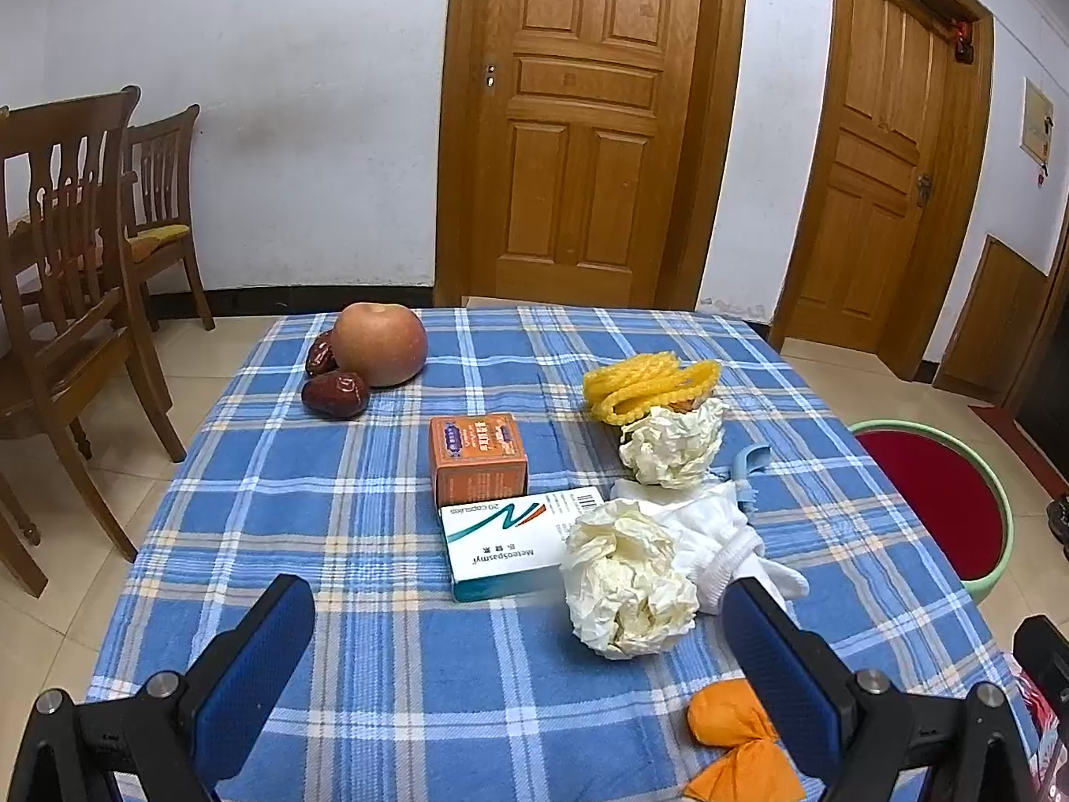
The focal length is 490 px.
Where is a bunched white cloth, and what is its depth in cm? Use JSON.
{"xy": [715, 540], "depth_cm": 22.7}
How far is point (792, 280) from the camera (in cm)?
163.7
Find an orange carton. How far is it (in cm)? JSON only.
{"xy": [478, 454], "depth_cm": 24.9}
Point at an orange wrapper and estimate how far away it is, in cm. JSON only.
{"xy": [739, 753], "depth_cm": 15.8}
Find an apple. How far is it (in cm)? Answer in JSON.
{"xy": [379, 343], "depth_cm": 34.3}
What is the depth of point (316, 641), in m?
0.20
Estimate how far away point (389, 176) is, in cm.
145.4
